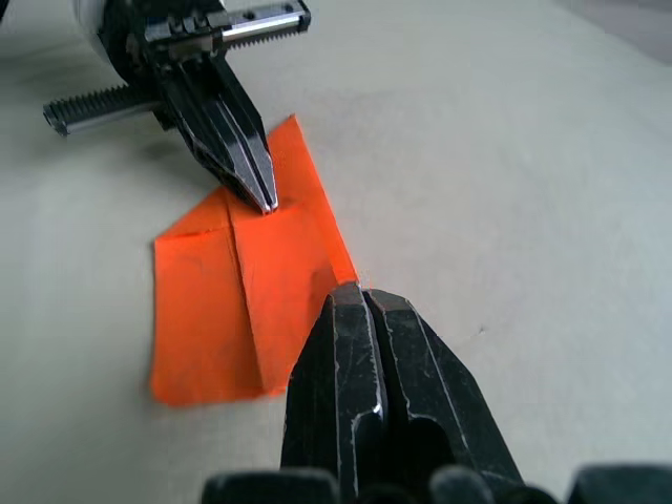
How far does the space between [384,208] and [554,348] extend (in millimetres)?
83

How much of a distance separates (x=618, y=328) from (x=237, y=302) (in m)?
0.133

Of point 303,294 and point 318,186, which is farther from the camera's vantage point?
point 318,186

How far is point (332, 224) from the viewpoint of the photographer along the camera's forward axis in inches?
6.68

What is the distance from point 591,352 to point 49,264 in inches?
7.99

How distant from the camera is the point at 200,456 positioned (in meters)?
0.117

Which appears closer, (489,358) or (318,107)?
(489,358)

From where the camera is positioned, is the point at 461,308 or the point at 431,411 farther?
the point at 461,308

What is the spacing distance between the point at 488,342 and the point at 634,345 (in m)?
0.049

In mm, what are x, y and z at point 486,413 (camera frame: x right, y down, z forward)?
(22, 24, 61)

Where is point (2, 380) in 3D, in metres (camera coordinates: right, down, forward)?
(-0.109, 0.043, 0.133)

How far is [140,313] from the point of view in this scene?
0.484 ft

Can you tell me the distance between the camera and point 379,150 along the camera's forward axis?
20.1 cm

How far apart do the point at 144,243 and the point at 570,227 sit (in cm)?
17.6

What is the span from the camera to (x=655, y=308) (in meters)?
0.146

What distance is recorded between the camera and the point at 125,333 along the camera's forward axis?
0.143 m

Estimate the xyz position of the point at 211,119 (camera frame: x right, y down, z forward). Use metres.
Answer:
(-0.051, -0.053, 0.167)

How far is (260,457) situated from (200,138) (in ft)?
0.390

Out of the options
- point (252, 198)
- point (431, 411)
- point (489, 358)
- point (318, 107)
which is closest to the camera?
point (431, 411)

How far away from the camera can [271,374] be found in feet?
0.426

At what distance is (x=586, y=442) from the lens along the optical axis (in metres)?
0.118

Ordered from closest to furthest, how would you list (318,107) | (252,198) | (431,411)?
(431,411) < (252,198) < (318,107)

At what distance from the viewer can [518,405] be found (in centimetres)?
12.5
